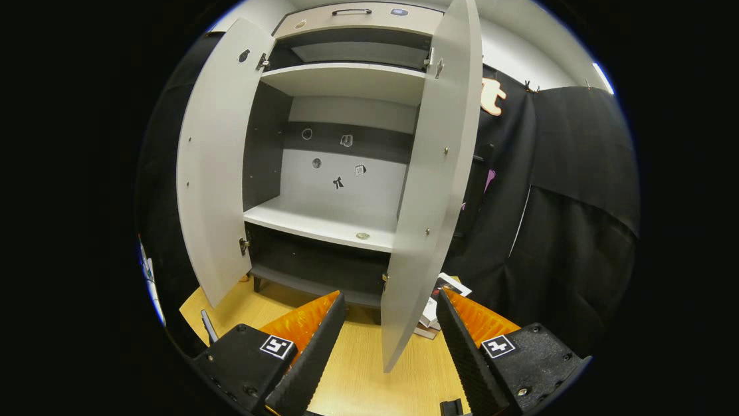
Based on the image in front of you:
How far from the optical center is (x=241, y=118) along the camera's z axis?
385mm

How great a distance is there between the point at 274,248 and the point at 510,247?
1.265 m

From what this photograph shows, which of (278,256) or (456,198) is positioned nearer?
(456,198)

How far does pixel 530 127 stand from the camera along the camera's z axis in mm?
765

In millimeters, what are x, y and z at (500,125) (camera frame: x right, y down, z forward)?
(722, -565, 851)

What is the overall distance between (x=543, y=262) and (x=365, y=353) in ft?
3.292

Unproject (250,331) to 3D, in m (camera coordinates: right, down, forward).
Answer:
(-0.064, 0.069, 0.067)

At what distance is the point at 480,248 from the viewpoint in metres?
1.045

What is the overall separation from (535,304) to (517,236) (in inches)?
19.52

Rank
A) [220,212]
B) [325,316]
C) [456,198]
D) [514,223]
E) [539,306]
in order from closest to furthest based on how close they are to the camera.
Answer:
[325,316]
[456,198]
[220,212]
[539,306]
[514,223]

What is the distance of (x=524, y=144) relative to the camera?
2.698 ft

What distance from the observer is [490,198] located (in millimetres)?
969

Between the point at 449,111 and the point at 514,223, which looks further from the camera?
the point at 514,223

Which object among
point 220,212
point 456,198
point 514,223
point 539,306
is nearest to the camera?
point 456,198

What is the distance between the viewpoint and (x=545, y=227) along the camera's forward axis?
741 mm

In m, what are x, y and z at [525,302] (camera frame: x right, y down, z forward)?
(0.896, 0.597, 0.751)

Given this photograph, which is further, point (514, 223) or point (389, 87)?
point (514, 223)

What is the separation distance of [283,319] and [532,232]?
121.4cm

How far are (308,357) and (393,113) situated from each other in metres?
0.723

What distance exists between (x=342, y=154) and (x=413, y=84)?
0.385m

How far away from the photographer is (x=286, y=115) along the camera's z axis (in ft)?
2.036

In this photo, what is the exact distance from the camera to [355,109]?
0.625 metres

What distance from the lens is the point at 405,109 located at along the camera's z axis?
1.980 ft
